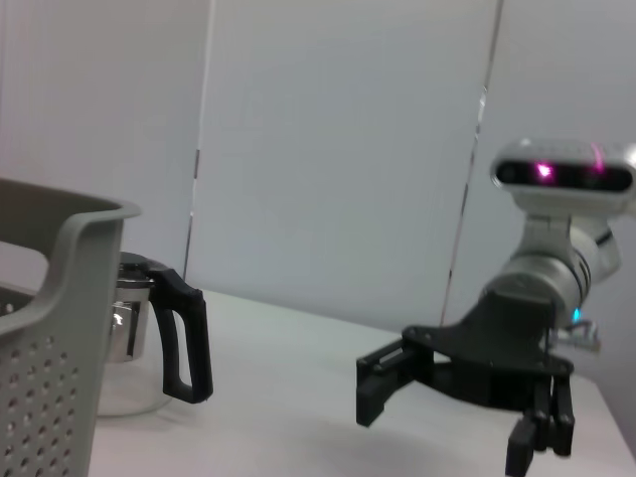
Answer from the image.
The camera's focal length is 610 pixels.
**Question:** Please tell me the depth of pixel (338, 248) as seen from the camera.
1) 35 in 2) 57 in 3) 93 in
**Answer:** 1

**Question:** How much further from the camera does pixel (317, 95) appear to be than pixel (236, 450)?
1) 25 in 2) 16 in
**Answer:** 2

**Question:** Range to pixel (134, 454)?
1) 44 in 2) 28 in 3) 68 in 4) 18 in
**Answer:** 4

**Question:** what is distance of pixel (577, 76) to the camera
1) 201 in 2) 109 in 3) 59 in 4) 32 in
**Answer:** 4

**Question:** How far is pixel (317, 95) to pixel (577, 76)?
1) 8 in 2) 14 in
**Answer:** 2

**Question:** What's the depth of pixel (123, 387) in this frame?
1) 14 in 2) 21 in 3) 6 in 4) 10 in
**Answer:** 2

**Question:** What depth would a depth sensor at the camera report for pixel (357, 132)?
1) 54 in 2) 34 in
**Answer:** 2

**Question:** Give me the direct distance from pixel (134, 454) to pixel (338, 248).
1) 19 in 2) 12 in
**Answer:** 1

